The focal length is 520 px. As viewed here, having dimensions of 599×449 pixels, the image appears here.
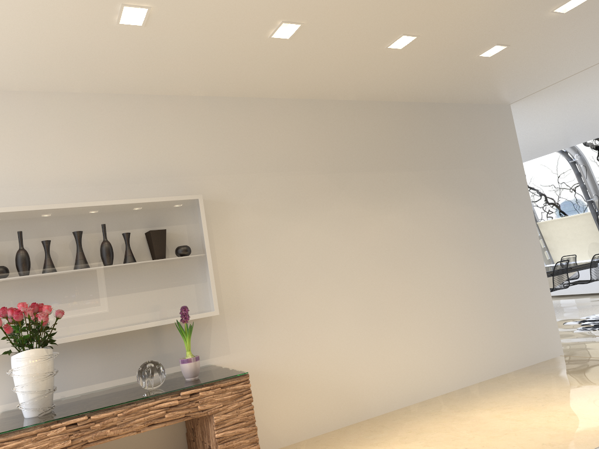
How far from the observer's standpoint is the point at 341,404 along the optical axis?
439 centimetres

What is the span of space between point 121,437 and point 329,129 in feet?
10.2

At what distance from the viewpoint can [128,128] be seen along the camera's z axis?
3.97 m

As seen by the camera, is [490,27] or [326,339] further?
[326,339]

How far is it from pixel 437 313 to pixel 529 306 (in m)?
1.30

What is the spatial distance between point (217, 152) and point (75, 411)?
222 cm

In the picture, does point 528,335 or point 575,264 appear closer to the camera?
point 528,335

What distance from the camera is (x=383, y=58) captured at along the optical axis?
4140 millimetres

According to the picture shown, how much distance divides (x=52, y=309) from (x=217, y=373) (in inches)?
45.2

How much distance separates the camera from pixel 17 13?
2.76 m

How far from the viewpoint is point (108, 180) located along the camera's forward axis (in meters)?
3.84

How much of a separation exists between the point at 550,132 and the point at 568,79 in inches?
107

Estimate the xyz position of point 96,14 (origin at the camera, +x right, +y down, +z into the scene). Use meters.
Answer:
(-1.13, -1.17, 2.89)

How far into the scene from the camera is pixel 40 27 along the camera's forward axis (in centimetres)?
292

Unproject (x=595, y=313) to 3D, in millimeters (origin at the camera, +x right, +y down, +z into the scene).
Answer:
(4787, 1435, 8398)

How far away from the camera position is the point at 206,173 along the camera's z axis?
4.19 m

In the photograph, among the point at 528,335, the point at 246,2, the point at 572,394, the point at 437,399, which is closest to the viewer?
the point at 246,2

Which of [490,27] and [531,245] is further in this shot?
[531,245]

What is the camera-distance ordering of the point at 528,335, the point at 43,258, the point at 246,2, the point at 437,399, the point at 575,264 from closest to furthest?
the point at 246,2 < the point at 43,258 < the point at 437,399 < the point at 528,335 < the point at 575,264

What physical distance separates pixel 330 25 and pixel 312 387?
2806mm

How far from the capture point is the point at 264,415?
13.3ft

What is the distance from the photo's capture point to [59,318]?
3.18 m

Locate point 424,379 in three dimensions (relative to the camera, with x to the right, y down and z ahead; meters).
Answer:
(1.16, 1.45, 4.83)
